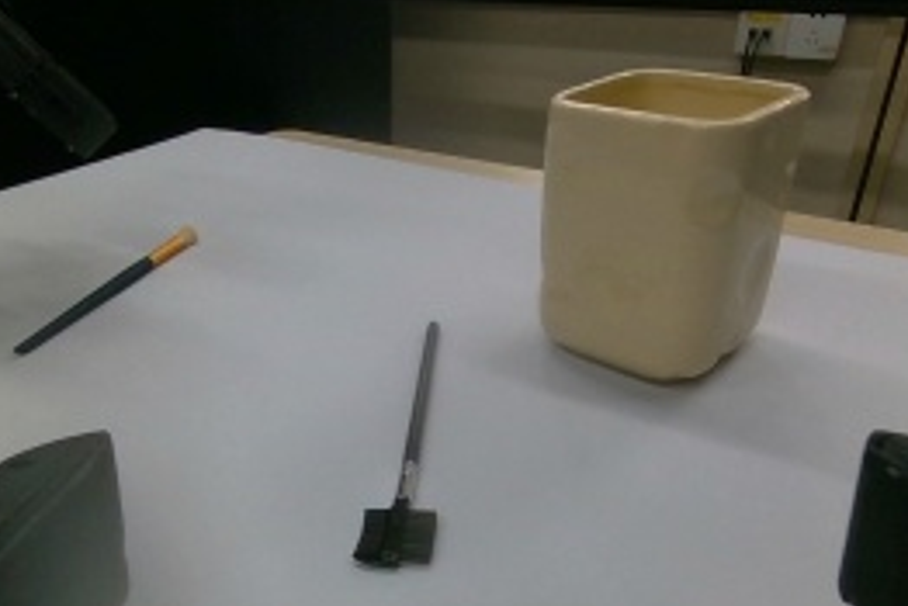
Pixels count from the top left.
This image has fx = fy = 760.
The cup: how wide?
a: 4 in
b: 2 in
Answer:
a: 4 in
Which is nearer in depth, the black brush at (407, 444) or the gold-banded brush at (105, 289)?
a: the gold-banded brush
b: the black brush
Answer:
b: the black brush
